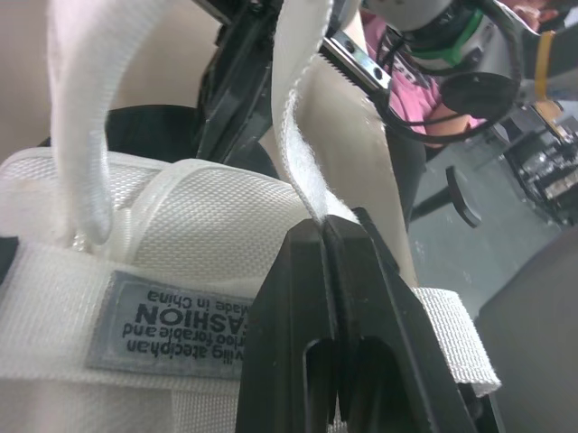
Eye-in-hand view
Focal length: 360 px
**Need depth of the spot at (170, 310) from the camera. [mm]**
about 79 mm

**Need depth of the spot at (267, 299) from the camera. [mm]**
about 65 mm

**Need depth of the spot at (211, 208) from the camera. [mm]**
about 105 mm

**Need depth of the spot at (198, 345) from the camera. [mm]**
about 80 mm

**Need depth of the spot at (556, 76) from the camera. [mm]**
about 262 mm

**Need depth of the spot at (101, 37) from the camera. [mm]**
about 67 mm

